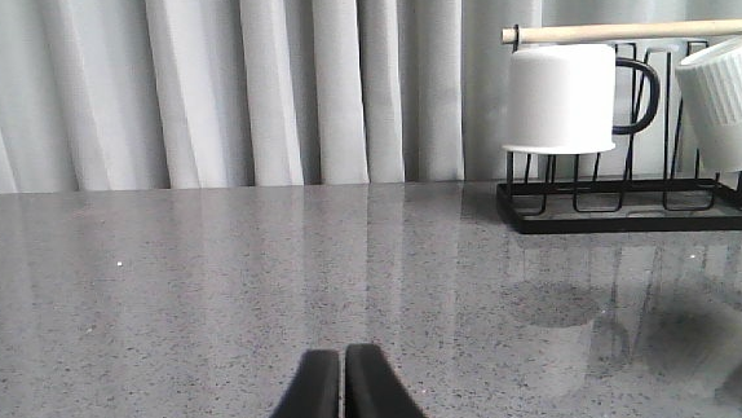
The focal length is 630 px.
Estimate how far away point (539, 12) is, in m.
0.73
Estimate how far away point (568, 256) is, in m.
0.53
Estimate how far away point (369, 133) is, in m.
0.78
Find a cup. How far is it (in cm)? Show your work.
Location: (721, 79)
Edge pixels: (720, 43), (720, 171)
Size in the image = 171 - 43 = 128 px
Physical size ~ 10.8 cm
Depth = focal length * physical size / size in the image = 630 * 10.8 / 128 = 53.2 cm
